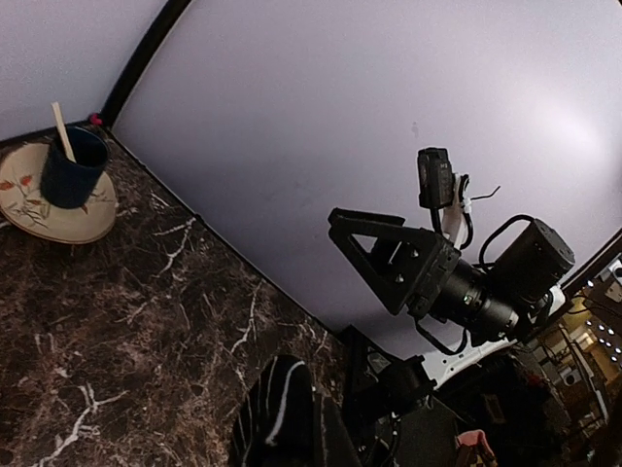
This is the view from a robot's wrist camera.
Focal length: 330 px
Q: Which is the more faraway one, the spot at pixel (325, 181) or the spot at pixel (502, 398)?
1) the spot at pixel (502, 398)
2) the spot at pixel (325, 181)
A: 1
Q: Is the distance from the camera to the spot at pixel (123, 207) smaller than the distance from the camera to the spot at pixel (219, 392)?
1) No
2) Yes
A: 1
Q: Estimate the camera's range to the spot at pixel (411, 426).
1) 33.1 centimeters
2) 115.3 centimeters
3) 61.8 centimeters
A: 3
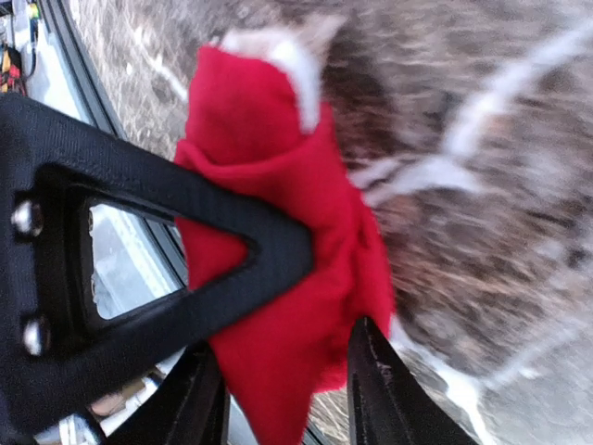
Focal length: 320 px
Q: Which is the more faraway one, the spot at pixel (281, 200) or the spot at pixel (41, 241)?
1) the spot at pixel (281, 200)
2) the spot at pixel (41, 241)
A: 1
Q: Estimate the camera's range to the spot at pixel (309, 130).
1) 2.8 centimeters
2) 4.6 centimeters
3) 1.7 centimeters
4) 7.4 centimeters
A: 4
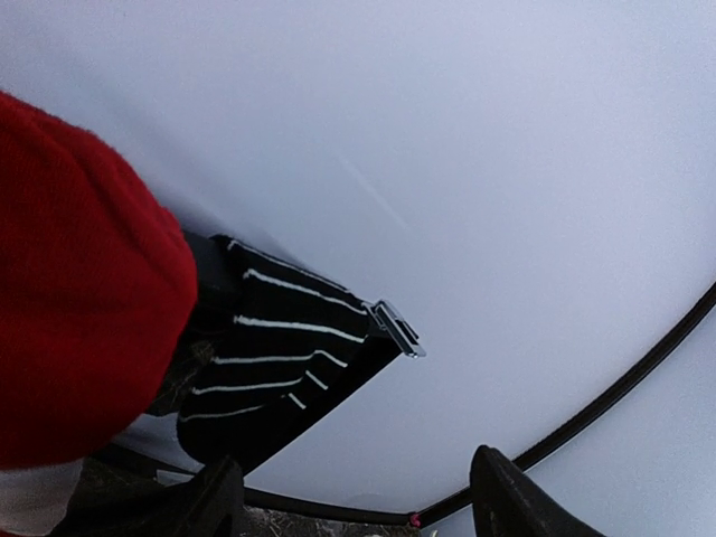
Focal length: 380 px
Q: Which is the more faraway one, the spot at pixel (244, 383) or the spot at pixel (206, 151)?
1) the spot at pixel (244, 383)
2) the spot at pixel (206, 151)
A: 2
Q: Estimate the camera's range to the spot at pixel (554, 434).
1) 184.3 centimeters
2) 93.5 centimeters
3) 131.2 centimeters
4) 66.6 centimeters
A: 4
